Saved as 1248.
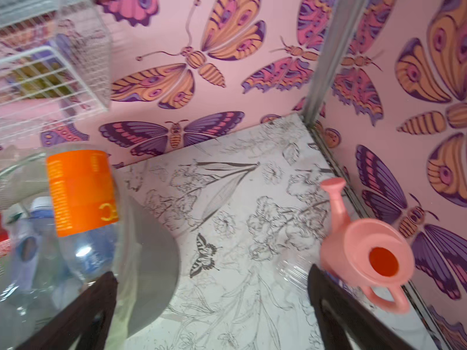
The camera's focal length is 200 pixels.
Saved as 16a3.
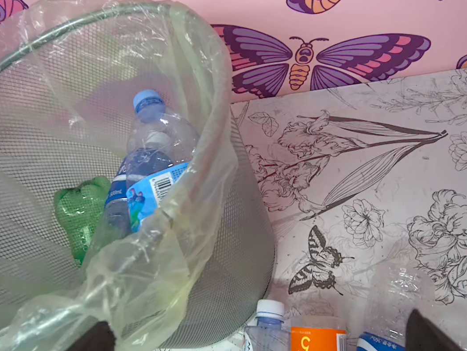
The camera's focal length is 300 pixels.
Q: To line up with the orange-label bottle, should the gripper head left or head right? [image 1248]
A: left
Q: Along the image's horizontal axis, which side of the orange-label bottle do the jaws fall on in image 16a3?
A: left
